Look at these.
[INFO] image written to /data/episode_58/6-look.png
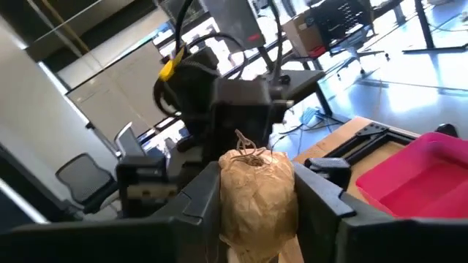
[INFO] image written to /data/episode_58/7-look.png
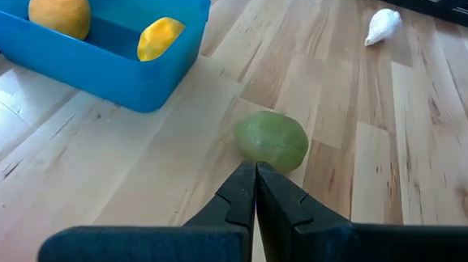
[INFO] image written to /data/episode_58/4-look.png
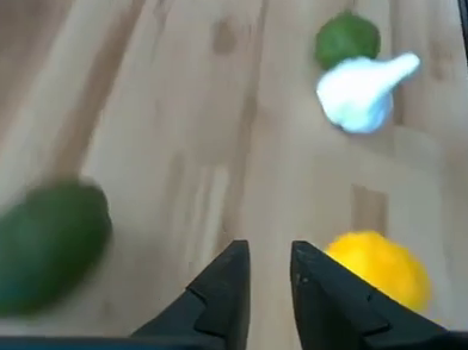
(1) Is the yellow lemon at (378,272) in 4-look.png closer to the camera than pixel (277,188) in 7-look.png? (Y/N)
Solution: N
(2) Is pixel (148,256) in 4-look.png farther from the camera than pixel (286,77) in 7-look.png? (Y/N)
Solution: N
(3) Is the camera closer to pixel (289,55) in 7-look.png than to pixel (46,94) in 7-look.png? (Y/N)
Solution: N
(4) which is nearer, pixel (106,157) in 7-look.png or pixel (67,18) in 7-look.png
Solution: pixel (106,157) in 7-look.png
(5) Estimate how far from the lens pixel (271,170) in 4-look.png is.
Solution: about 0.27 metres
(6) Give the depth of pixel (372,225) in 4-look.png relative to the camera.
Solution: about 0.28 metres
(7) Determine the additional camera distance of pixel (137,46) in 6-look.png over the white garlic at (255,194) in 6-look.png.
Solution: about 2.96 metres
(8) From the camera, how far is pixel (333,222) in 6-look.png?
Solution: about 0.07 metres
